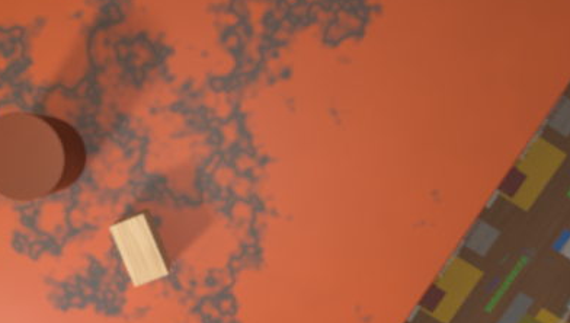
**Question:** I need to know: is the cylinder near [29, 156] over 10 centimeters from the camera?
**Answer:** yes

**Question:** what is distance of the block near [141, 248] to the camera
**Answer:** 24.0 centimeters

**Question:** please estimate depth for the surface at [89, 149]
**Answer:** 25.5 centimeters

